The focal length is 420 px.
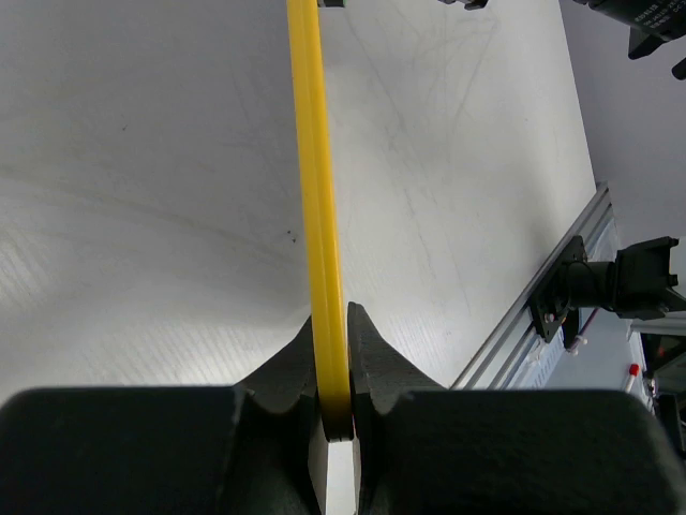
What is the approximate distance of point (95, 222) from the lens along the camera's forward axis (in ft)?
0.664

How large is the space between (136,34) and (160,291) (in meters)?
0.135

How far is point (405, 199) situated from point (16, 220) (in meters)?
0.266

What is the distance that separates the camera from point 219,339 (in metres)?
0.244

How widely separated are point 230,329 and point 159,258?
59 mm

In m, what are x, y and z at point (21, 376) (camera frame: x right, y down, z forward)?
(-0.142, 0.049, 0.182)

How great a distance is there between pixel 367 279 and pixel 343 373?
0.809 ft

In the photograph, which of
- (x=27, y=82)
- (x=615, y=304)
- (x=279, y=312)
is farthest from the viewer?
(x=615, y=304)

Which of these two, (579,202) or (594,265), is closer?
(594,265)

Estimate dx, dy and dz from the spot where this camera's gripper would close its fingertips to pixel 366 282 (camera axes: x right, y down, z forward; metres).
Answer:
(0.017, -0.003, 0.174)

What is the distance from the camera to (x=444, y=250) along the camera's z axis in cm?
39.6

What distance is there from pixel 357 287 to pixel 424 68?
215 mm

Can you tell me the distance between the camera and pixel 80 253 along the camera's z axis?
198 mm

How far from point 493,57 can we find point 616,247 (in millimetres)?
528

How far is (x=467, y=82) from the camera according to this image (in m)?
0.429

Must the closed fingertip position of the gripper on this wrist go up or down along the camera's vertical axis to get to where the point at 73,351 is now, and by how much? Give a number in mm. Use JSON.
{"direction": "down", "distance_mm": 24}

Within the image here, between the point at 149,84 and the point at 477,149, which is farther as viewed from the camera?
the point at 477,149

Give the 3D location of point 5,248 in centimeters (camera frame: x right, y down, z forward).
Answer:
(-14.7, -0.7, 17.9)

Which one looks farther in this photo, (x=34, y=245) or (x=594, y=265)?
(x=594, y=265)

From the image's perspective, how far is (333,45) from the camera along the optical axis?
0.309 metres

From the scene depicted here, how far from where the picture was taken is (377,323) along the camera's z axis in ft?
1.091

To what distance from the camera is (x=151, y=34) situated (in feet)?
0.729

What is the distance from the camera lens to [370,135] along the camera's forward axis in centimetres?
33.1

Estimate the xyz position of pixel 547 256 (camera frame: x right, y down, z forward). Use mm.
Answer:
(270, -10, 561)

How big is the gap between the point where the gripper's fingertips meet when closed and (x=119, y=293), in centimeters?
12.6

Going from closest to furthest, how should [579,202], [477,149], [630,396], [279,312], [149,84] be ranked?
1. [630,396]
2. [149,84]
3. [279,312]
4. [477,149]
5. [579,202]

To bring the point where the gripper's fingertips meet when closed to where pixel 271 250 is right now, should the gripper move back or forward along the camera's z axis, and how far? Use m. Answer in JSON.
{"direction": "forward", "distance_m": 0.119}
